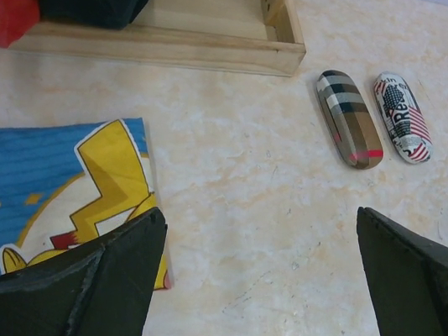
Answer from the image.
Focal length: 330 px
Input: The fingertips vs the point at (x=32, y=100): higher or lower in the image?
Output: lower
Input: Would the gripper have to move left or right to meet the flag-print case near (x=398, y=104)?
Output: right
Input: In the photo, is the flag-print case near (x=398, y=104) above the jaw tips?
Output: yes
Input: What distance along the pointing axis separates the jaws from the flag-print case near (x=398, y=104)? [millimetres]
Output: roughly 321 mm
